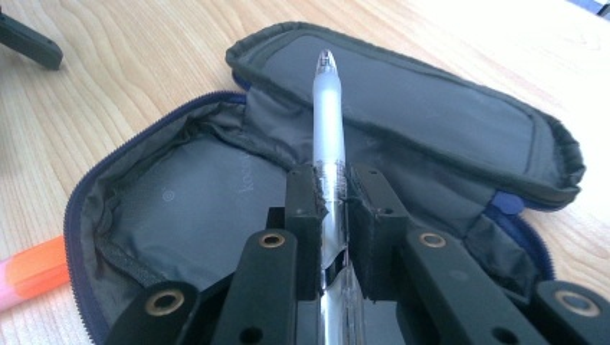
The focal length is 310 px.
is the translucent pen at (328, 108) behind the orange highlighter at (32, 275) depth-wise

no

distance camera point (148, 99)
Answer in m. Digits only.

0.23

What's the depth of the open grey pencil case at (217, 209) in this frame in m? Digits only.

0.18

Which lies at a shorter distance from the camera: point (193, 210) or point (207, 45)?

point (193, 210)

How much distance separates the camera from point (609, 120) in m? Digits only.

0.22

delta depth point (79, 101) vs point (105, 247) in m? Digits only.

0.08

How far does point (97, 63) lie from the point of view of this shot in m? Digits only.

0.25

